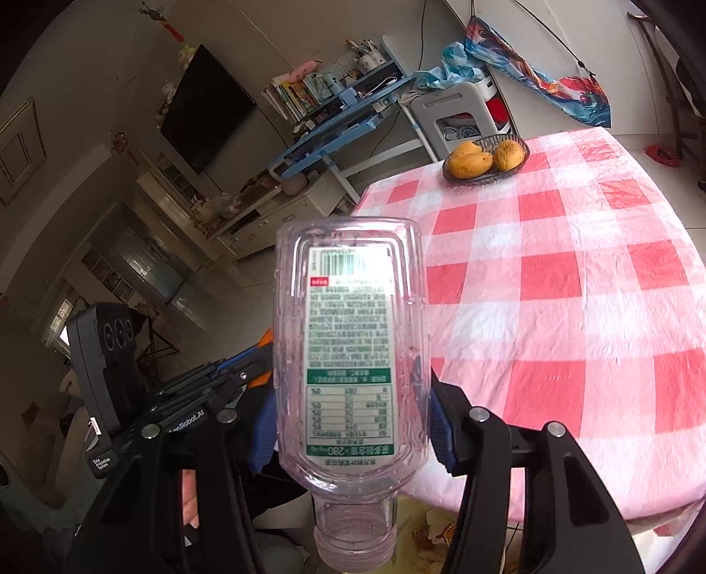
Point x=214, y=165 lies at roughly 7.0 feet from the camera.
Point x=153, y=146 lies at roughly 7.0 feet from the camera.
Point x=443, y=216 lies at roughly 1.1 feet from the camera.
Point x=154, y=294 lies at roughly 12.5 feet from the camera.
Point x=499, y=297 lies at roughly 0.7 feet from the camera.
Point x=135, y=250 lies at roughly 11.6 feet from the camera.
